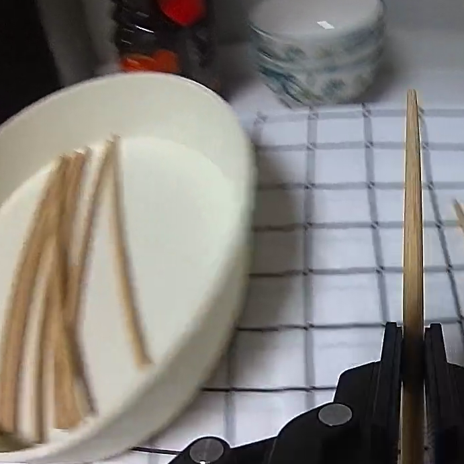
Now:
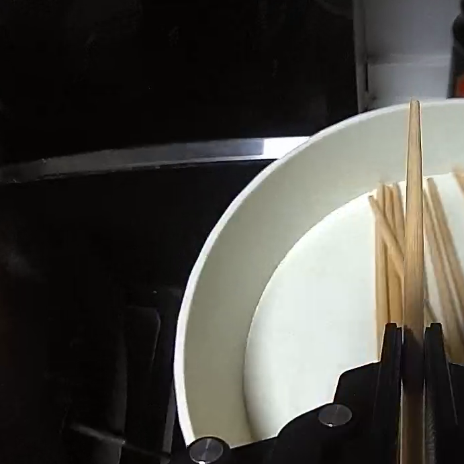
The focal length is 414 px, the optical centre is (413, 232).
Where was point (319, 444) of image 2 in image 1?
on the gripper
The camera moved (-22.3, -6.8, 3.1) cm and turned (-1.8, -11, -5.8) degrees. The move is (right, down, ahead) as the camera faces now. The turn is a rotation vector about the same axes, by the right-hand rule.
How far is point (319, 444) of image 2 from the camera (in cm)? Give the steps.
In image 1: it moves with the camera, so can't triangulate
Depth ≈ 6.8 cm
